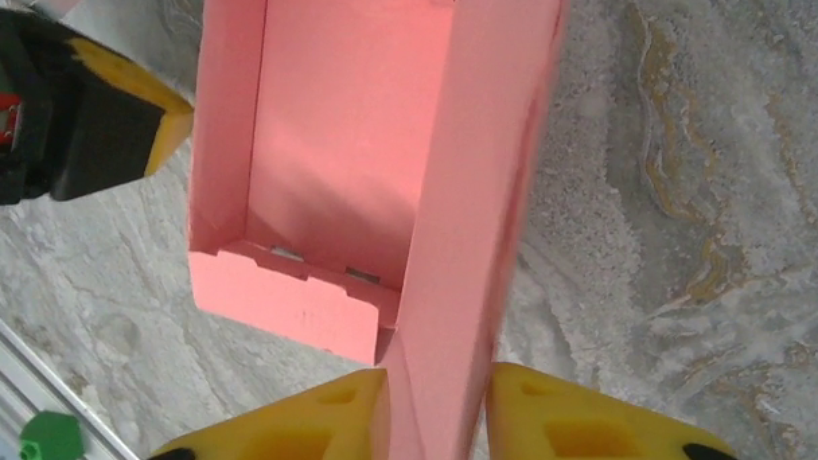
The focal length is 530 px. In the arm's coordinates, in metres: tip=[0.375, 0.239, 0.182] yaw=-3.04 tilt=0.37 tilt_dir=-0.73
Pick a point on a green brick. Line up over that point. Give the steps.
Green brick: pixel (51, 443)
Where the gripper would land: (522, 207)
Offset right in the image ~ -0.317 m
Offset up in the image ~ -0.173 m
Image right, in the arm's axes = (cos(yaw), sin(yaw)) = (cos(-3.04), sin(-3.04)) = (-0.995, -0.101)
Image up, in the arm's axes = (-sin(yaw), cos(yaw)) = (0.101, -0.995)
Move = offset right * image right + offset up * image up = -0.317 * (-0.995, -0.101) + (-0.173) * (0.101, -0.995) = (0.298, 0.204) m
Goal = tip + move = (0.375, 0.239) + (0.298, 0.204) = (0.673, 0.443) m
Distance to move = sqrt(0.298**2 + 0.204**2) = 0.361 m
Lined up before the move (within 0.02 m)? 0.361 >= 0.02, so no
